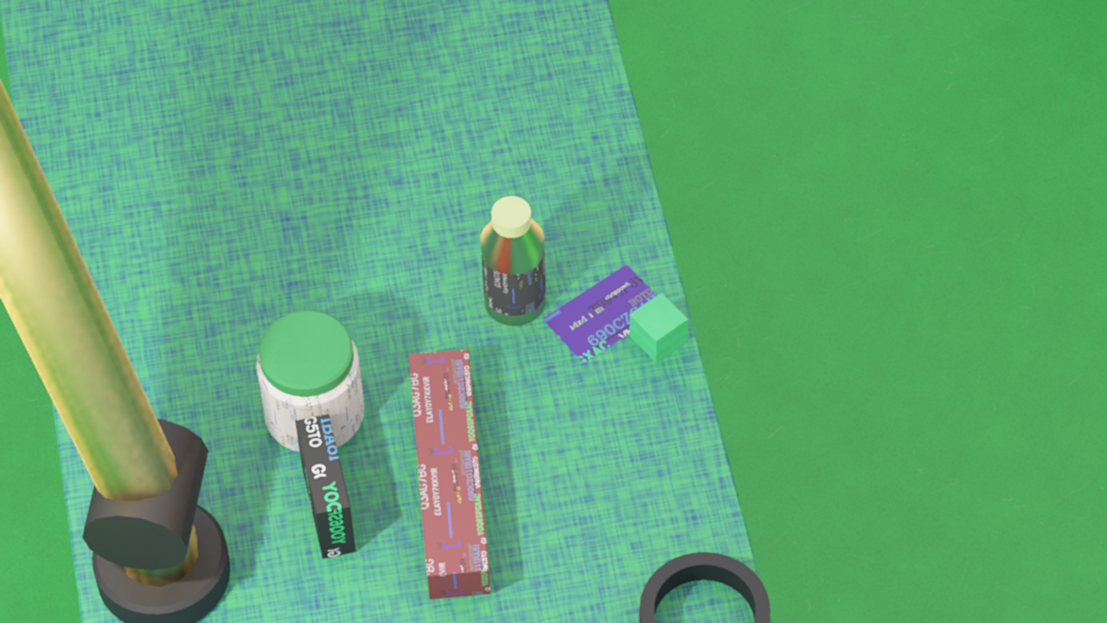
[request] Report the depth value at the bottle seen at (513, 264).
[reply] 8.7 feet
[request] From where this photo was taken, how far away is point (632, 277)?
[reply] 9.0 feet
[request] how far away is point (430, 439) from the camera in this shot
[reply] 8.6 feet
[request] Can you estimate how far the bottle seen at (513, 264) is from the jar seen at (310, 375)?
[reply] 0.6 feet
